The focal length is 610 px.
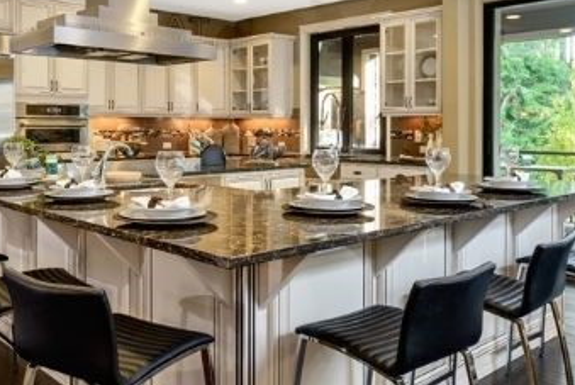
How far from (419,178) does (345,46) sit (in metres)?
3.37

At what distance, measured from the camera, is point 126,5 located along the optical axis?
3.95m

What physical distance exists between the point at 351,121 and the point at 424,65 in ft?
4.02

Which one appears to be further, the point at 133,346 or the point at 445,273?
the point at 445,273

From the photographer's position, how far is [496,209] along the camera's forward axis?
99.7 inches

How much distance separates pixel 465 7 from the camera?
17.7 ft

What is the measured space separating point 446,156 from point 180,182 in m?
2.01

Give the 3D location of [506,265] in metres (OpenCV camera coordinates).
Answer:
(1.11, 0.36, 3.26)

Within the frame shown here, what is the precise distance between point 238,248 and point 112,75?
5.10 meters

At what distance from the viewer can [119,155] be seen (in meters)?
6.39

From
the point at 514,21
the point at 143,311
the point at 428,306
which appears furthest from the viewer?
the point at 514,21

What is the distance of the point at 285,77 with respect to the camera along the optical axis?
7203 millimetres

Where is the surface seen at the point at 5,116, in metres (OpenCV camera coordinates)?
(-2.49, -0.67, 5.18)

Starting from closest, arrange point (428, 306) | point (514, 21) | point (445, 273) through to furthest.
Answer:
1. point (428, 306)
2. point (445, 273)
3. point (514, 21)

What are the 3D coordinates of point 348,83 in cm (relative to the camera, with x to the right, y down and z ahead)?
(67, -123, 686)

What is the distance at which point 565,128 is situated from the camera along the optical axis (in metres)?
5.28

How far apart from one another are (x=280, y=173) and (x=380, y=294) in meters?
3.05

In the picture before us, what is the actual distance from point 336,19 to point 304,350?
5307 millimetres

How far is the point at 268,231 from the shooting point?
1.93 metres

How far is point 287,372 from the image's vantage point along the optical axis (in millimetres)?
2099

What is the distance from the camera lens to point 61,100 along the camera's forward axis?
18.9 ft

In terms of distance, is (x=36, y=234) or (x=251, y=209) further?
(x=36, y=234)

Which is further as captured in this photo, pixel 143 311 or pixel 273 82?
pixel 273 82
